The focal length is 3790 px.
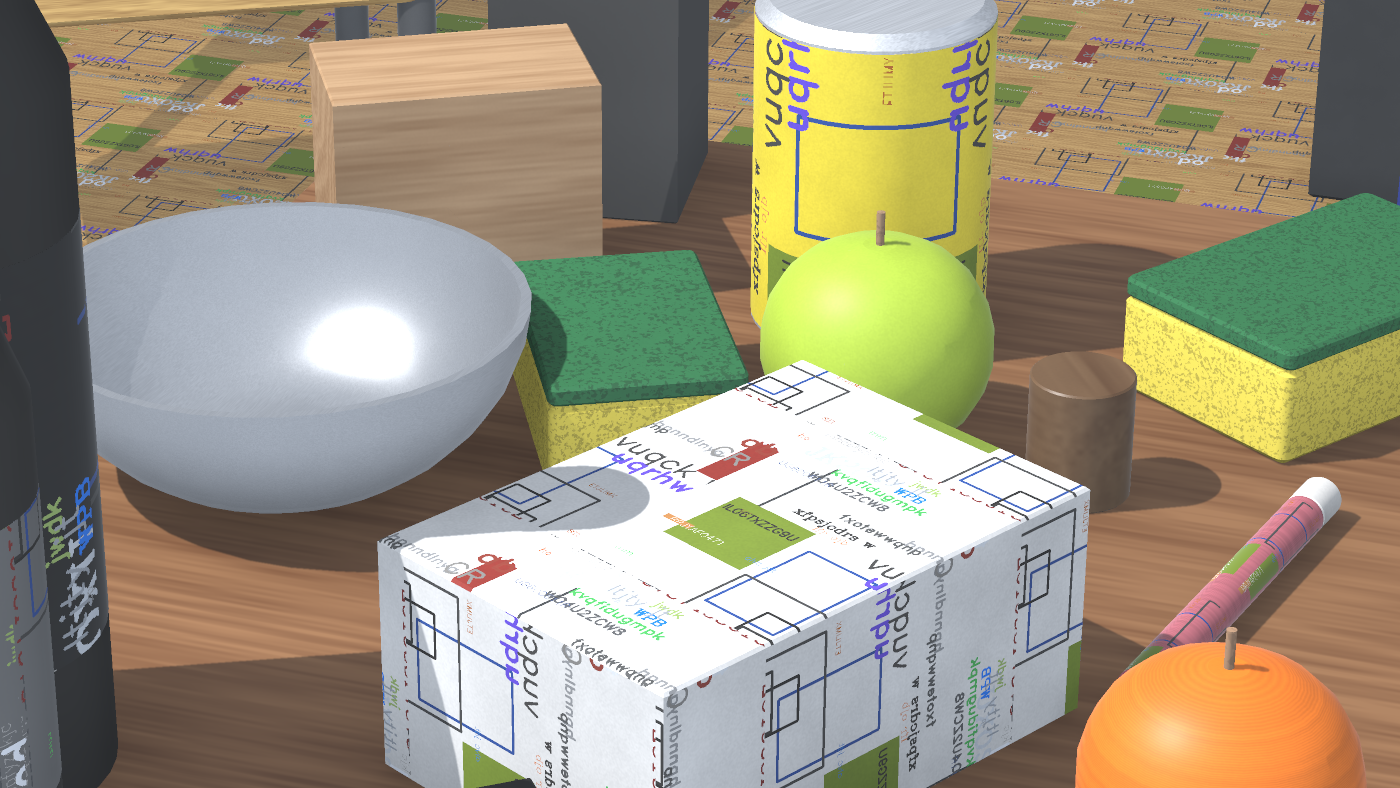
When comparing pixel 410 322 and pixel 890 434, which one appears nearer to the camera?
pixel 890 434

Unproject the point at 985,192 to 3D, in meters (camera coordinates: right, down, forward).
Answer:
(0.088, -0.062, 1.168)

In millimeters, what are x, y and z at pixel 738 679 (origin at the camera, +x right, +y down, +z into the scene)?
(9, 67, 886)

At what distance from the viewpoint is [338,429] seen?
3.390 ft

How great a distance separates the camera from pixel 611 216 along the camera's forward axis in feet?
4.173

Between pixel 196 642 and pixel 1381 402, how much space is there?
36.3cm

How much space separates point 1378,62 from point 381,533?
2460 millimetres

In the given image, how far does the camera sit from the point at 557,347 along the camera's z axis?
3.617 ft

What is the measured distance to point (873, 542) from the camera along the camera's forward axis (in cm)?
93.5

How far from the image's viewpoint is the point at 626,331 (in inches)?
43.80

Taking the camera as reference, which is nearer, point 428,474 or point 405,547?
point 405,547

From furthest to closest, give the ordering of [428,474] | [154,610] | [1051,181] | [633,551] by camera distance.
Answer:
[1051,181] → [428,474] → [154,610] → [633,551]

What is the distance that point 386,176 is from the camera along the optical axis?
3.851 ft

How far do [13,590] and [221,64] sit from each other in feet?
9.722

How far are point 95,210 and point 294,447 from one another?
96.66 inches

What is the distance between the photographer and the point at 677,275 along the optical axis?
114.8 centimetres

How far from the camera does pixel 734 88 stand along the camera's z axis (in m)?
3.718
